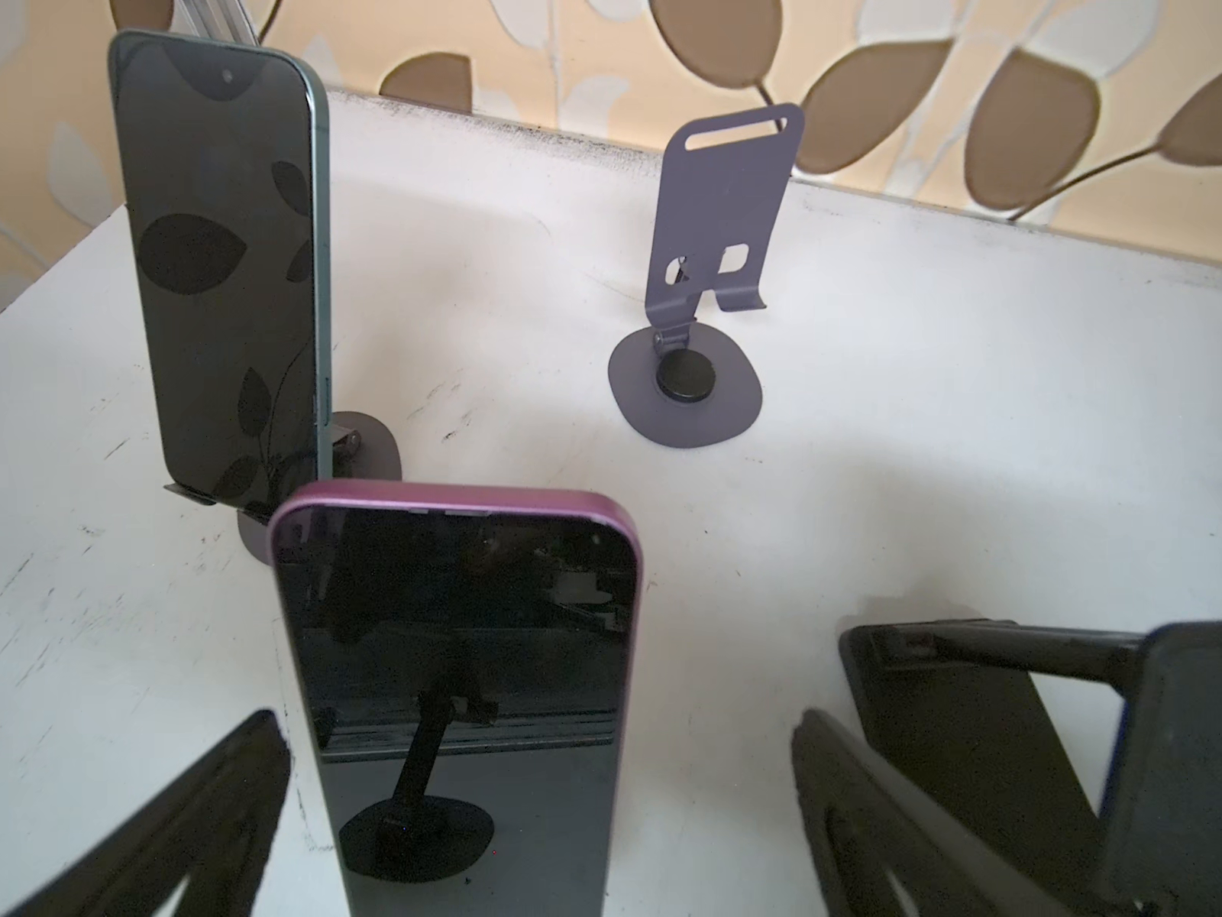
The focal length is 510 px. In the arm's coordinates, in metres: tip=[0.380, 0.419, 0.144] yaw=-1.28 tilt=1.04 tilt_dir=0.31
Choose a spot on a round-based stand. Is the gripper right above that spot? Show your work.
Round-based stand: at (686, 396)
Where the gripper would land: (537, 747)
Offset right in the image ~ 0.080 m
Offset up in the image ~ 0.165 m
Image right, in the arm's axes = (cos(yaw), sin(yaw)) = (cos(-1.28), sin(-1.28)) = (0.287, -0.958)
Image up, in the arm's axes = (-sin(yaw), cos(yaw)) = (0.958, 0.287)
Move = offset right * image right + offset up * image up = 0.080 * (0.287, -0.958) + 0.165 * (0.958, 0.287) = (0.181, -0.029) m
Target = tip + move = (0.380, 0.419) + (0.181, -0.029) = (0.561, 0.390) m
Distance to move = sqrt(0.181**2 + (-0.029)**2) = 0.183 m
Lined up (within 0.02 m)? 0.183 >= 0.02, so no
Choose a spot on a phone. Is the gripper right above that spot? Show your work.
Phone: at (218, 109)
Where the gripper would land: (537, 747)
Offset right in the image ~ -0.094 m
Offset up in the image ~ 0.151 m
Image right, in the arm's axes = (cos(yaw), sin(yaw)) = (cos(-1.28), sin(-1.28)) = (0.287, -0.958)
Image up, in the arm's axes = (-sin(yaw), cos(yaw)) = (0.958, 0.287)
Move = offset right * image right + offset up * image up = -0.094 * (0.287, -0.958) + 0.151 * (0.958, 0.287) = (0.118, 0.133) m
Target = tip + move = (0.380, 0.419) + (0.118, 0.133) = (0.498, 0.552) m
Distance to move = sqrt(0.118**2 + 0.133**2) = 0.178 m
Lined up (within 0.02 m)? 0.178 >= 0.02, so no
